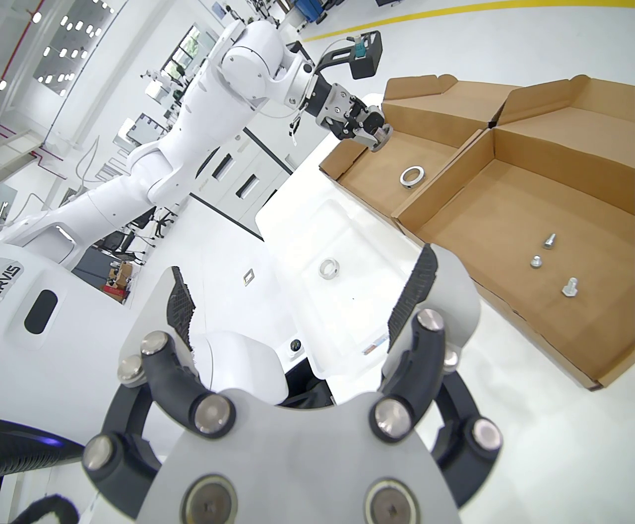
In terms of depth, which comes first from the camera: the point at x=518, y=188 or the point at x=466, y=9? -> the point at x=518, y=188
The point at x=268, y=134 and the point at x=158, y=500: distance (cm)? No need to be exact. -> 110 centimetres
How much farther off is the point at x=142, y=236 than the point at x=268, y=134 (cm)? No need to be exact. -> 390 centimetres
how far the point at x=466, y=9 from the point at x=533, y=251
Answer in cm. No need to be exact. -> 257 centimetres
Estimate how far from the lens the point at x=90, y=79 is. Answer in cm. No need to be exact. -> 435 centimetres
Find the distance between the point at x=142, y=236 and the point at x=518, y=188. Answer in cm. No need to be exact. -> 583 centimetres
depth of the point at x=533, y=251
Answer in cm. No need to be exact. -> 31 centimetres
